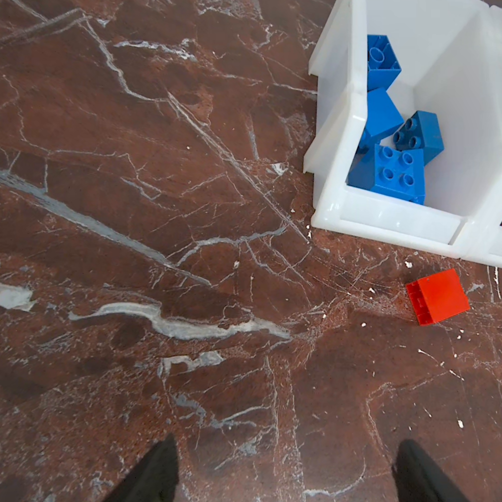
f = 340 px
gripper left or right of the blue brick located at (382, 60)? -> left
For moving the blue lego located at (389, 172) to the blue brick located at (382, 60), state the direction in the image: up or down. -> up
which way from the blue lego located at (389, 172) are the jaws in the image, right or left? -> left
